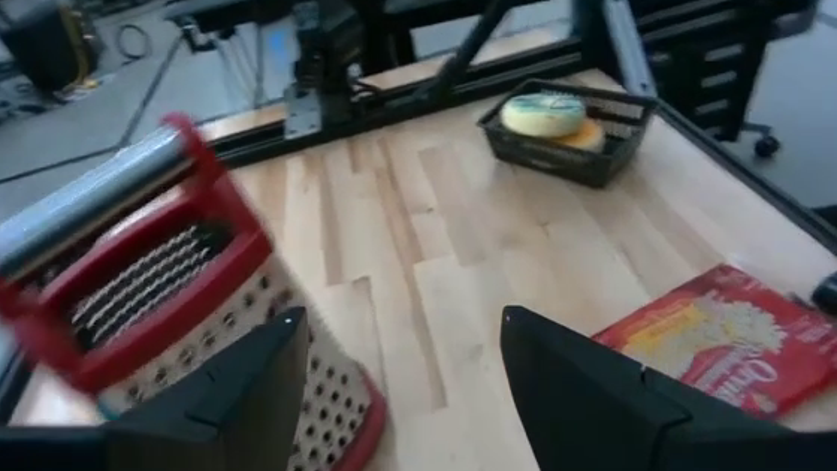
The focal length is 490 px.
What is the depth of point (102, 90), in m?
3.865
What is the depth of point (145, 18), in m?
4.759
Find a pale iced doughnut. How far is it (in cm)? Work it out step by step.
Position in the image: (543, 115)
Edge pixels: (501, 115), (583, 115)
Size in pixels = 583 - 501 = 82 px
Actual size ≈ 8.0 cm
Depth = focal length * actual size / size in pixels = 490 * 8.0 / 82 = 47.8 cm
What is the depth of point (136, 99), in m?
3.515
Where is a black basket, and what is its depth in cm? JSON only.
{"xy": [619, 109], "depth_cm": 51.7}
